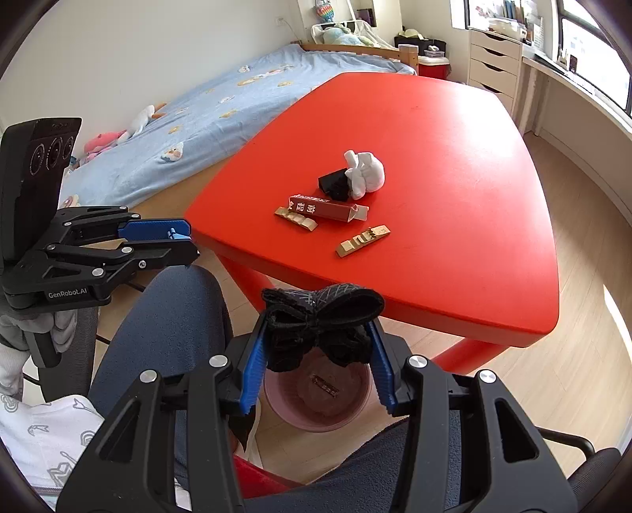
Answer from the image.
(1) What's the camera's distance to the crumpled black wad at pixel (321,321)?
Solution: 9.6 cm.
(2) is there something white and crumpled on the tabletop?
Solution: yes, there is
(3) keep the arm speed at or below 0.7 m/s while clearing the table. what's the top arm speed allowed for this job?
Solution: the arm can go up to 0.7 m/s.
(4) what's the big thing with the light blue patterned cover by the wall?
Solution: it's a bed.
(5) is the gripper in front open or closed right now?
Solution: closed on something
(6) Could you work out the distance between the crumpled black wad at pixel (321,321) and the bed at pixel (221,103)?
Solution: About 118.7 cm, straight-line.
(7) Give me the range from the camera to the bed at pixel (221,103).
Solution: It's roughly 91.1 cm from the lens.
